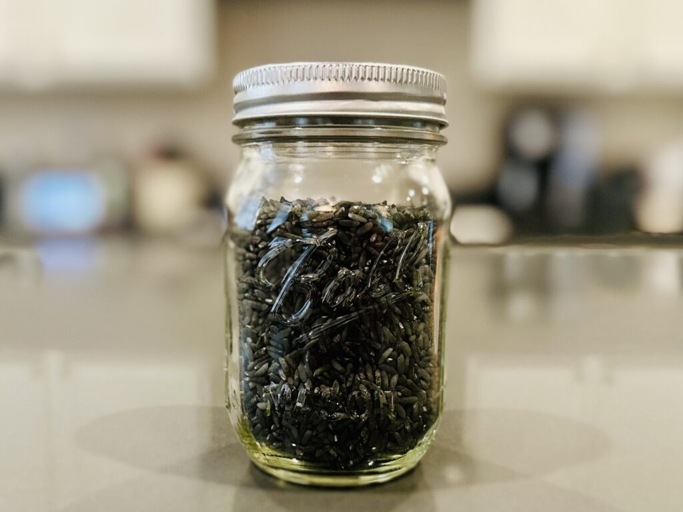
lens-to-spot at pixel <645, 427> distance: 14.4 inches.
the jar rim range from camera: 12.3 inches.
the silver metal lid observed depth: 12.0 inches.
the spot at pixel <374, 424> camera range: 12.3 inches.
